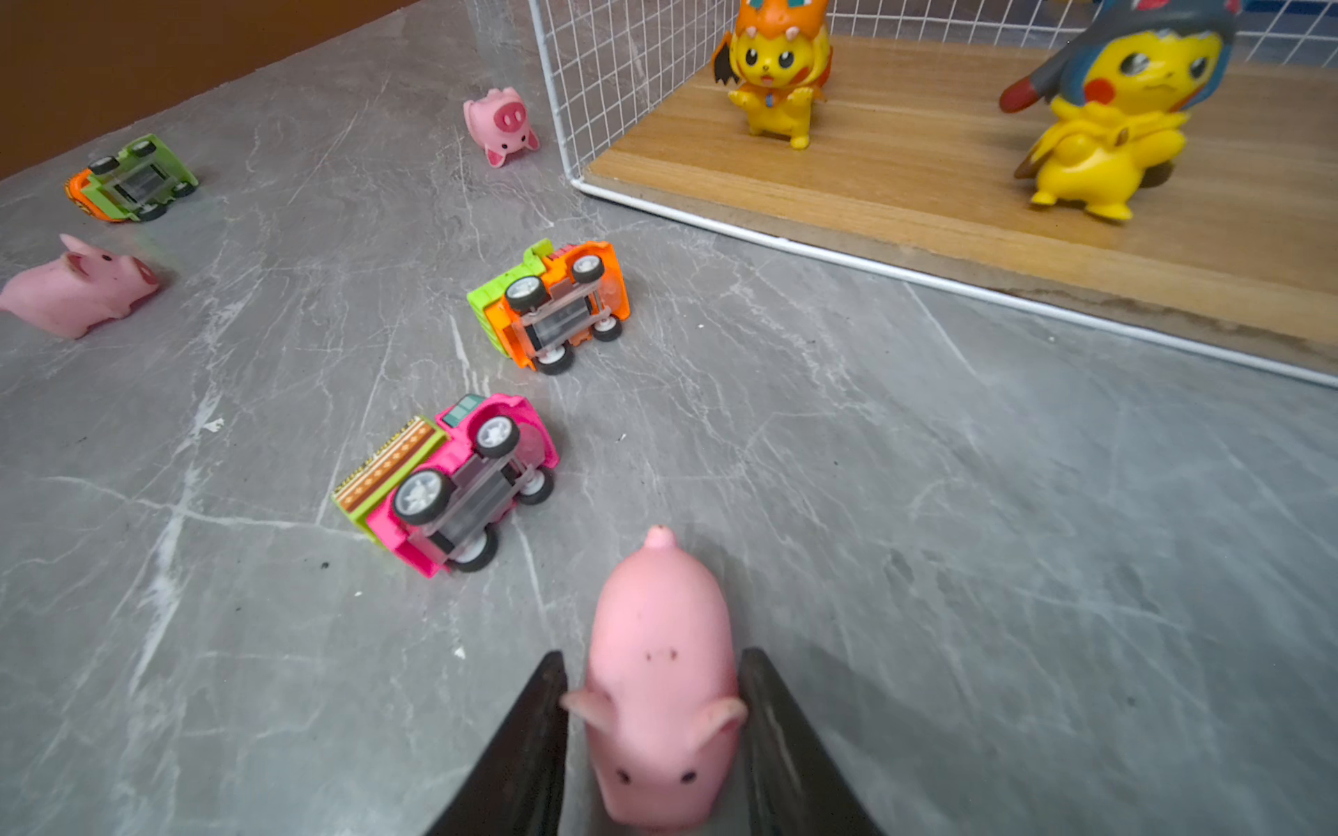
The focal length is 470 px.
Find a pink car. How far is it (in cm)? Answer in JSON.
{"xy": [434, 492], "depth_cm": 11.0}
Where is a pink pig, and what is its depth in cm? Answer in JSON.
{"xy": [662, 709], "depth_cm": 8.1}
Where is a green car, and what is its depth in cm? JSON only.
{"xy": [127, 187], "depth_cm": 26.7}
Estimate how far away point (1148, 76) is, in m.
0.134
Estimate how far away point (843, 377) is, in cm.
15.4
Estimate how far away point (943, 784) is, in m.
0.093
